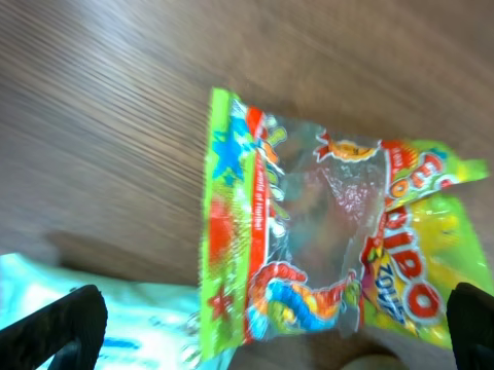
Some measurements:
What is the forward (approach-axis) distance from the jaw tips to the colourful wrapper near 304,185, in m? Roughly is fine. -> 0.09 m
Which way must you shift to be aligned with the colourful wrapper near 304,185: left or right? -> right
